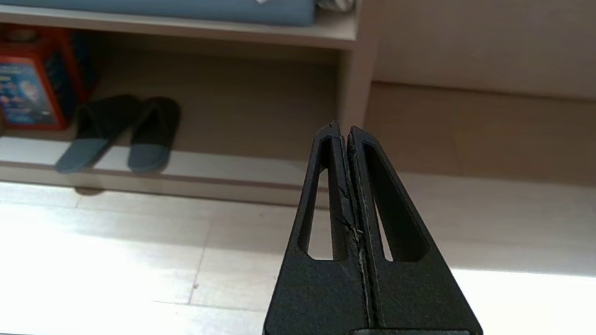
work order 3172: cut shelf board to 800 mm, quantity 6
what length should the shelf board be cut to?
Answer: the shelf board should be cut to 800 mm.
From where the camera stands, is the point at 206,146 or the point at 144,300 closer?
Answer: The point at 144,300
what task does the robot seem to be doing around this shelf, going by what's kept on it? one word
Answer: tidying
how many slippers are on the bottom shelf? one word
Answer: two
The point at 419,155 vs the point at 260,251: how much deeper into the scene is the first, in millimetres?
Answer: 202 mm
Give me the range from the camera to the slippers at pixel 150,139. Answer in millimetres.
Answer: 921 mm
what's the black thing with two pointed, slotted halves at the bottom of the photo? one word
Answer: gripper
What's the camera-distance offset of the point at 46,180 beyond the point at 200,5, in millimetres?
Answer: 303 mm
